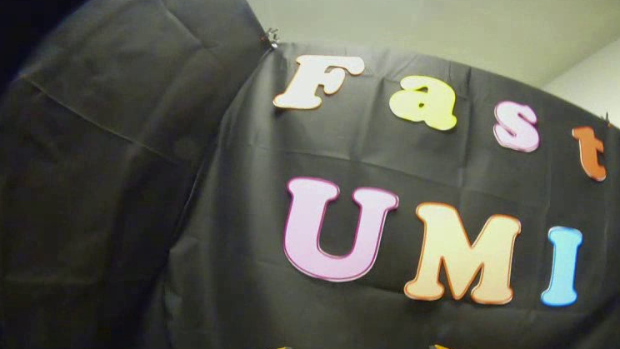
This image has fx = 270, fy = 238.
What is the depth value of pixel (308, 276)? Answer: 64.5 centimeters.
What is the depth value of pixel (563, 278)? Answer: 44.9 centimeters.
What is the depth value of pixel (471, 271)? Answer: 55.5 centimeters.
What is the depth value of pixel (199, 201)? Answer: 79.8 centimeters.
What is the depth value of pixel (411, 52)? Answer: 94.8 centimeters.
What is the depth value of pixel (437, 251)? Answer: 59.6 centimeters.
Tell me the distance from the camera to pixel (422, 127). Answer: Somewhere near 76.5 centimeters.
